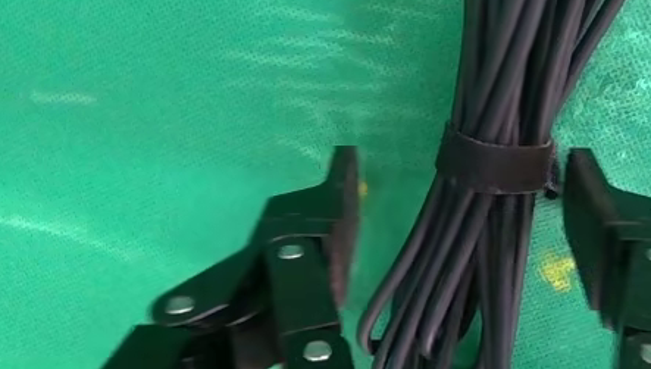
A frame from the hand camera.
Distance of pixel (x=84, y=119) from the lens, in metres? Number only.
0.186
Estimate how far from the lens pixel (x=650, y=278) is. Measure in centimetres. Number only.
10.4
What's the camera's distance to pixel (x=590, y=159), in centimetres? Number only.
14.1
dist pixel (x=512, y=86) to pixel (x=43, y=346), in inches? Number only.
6.6
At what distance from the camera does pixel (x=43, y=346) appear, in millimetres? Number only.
215
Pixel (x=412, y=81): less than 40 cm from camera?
Yep
